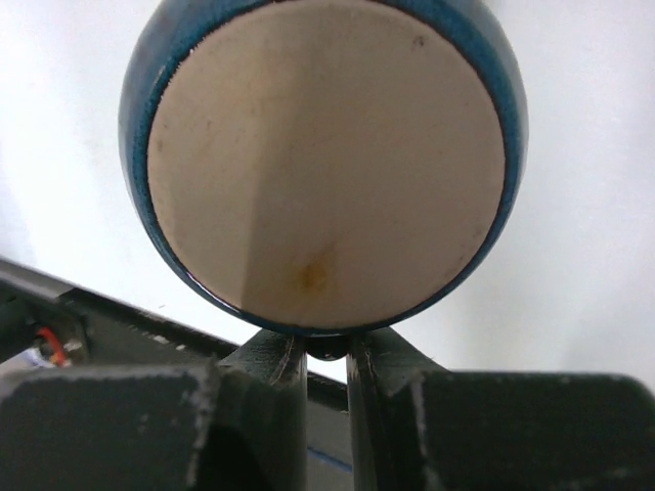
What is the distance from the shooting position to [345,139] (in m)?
0.073

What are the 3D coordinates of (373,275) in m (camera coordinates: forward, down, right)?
(0.087, 0.006, 0.009)

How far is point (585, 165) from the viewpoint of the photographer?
18.7 cm

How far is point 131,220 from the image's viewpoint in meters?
0.336

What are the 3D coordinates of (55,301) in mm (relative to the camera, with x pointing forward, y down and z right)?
(432, 58, -302)

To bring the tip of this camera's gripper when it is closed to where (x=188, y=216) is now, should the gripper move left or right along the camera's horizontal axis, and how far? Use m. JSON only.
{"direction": "left", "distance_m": 0.027}

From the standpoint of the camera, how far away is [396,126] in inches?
2.86

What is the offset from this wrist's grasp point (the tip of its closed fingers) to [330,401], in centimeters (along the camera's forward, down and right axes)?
(17.2, 10.7, 0.0)

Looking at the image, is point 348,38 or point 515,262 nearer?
point 348,38

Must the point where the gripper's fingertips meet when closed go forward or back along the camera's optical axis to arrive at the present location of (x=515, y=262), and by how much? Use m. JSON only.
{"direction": "forward", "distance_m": 0.068}

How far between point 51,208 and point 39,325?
0.533 feet

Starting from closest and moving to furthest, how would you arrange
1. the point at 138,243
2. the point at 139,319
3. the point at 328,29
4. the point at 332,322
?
the point at 328,29
the point at 332,322
the point at 138,243
the point at 139,319

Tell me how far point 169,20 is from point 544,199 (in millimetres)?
189

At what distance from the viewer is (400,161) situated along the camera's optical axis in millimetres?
76

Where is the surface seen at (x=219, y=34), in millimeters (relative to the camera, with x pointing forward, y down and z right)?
(64, -35, -18)

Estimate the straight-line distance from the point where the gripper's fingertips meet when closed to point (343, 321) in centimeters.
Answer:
5.7

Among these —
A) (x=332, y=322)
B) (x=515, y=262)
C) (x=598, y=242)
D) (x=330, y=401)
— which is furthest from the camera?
(x=330, y=401)

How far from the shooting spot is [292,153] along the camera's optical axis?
0.074 meters

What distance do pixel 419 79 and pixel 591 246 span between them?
176 mm

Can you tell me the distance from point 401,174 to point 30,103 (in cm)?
38.5

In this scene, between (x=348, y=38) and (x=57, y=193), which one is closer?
(x=348, y=38)

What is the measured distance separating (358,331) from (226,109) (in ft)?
0.181

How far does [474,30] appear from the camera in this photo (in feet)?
0.221

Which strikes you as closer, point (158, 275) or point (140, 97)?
point (140, 97)

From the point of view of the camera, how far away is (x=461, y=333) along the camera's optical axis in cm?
24.9

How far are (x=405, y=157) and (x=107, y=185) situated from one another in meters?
0.327

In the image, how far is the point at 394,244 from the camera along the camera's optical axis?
0.084m
